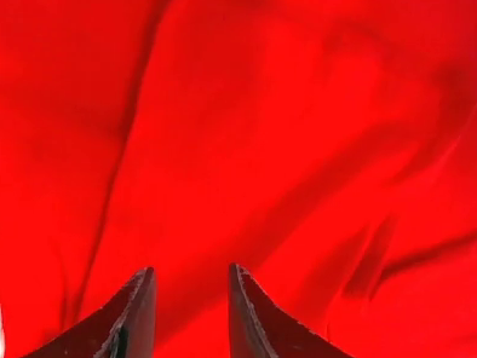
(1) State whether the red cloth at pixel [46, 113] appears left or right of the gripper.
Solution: left
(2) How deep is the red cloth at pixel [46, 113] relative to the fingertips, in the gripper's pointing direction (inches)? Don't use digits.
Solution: three inches
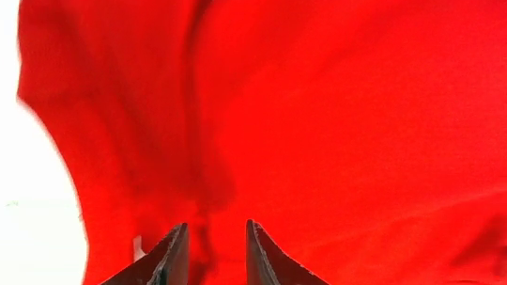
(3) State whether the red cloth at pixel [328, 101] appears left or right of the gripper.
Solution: right
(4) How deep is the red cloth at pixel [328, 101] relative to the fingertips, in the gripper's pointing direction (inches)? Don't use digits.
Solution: two inches
